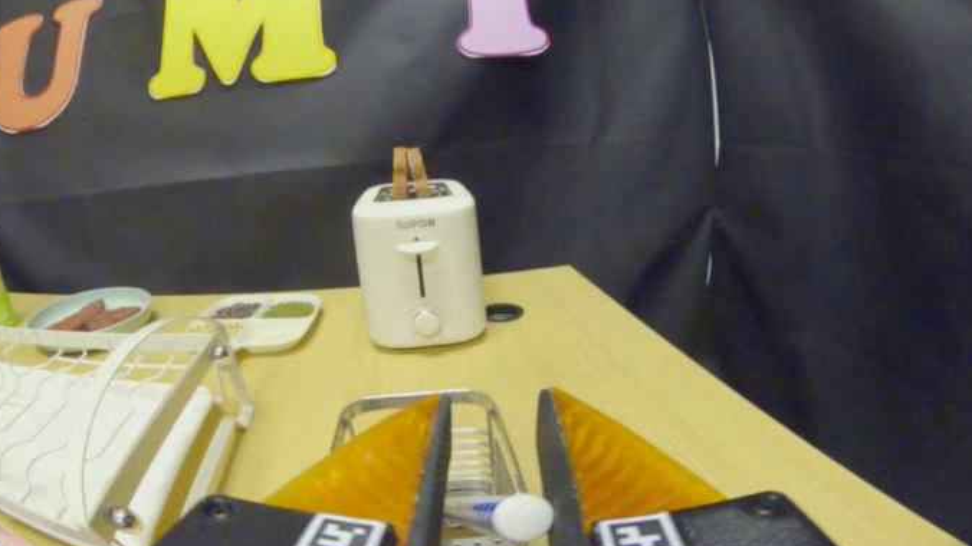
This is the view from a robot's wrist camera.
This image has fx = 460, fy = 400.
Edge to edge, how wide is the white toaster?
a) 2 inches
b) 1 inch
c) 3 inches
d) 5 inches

d

